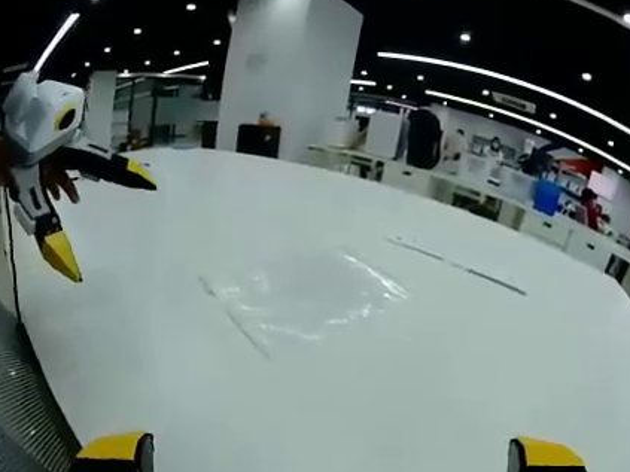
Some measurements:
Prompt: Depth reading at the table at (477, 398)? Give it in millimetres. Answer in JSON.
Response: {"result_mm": 222}

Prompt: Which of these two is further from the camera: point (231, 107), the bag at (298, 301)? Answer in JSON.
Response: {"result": "point (231, 107)"}

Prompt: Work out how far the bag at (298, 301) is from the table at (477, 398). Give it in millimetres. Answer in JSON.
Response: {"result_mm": 207}

